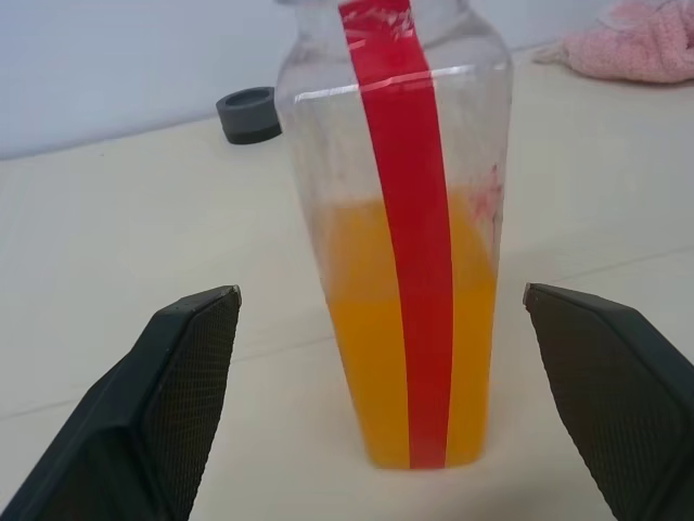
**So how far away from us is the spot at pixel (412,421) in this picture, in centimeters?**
12.9 cm.

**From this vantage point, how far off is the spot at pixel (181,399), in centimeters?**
6.8 cm.

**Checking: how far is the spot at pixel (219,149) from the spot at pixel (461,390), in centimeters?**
36.6 cm.

